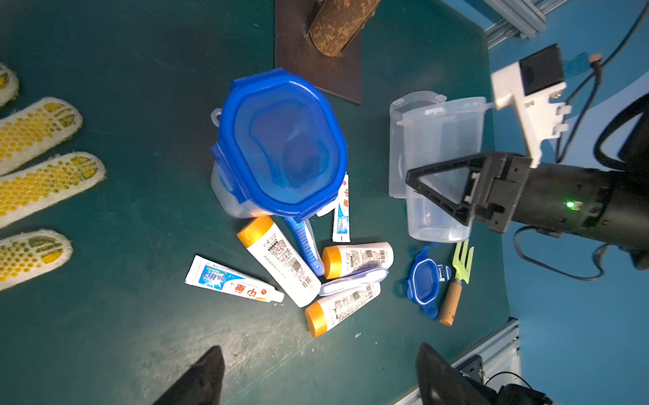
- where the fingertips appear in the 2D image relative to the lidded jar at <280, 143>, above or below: Below.
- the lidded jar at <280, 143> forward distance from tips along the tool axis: 9.1cm.
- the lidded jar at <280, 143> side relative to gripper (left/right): Left.
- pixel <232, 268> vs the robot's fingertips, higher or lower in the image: Higher.
